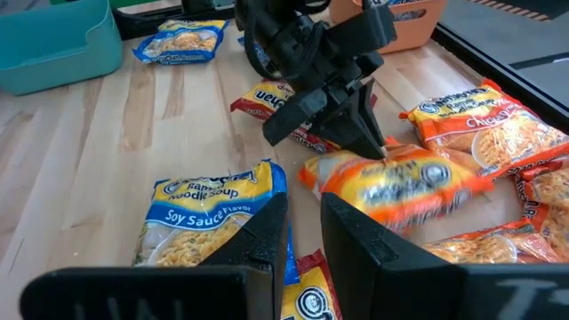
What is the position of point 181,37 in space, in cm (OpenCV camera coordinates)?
(-16.3, -20.0, 47.4)

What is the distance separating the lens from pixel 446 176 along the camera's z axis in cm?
23.8

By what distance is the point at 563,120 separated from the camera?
30.6 cm

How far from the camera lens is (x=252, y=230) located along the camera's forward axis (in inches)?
2.91

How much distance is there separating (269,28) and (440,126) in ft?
0.63

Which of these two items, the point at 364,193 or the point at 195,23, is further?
the point at 195,23

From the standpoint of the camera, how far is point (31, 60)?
518 mm

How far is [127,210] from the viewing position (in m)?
0.29

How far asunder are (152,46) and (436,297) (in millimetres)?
552

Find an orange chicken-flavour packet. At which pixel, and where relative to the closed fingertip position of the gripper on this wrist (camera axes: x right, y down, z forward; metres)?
[401, 182], offset (0.088, 0.000, 0.129)

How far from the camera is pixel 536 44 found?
1926mm

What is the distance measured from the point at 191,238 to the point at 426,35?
0.43 m

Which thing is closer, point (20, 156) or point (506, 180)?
point (506, 180)

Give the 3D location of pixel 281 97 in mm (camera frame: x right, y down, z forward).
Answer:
(0, -70, 327)

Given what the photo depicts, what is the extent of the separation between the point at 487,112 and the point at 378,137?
11.8 centimetres

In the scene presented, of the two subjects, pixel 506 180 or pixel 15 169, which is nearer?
pixel 506 180

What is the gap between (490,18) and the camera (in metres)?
2.23

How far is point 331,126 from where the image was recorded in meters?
0.27
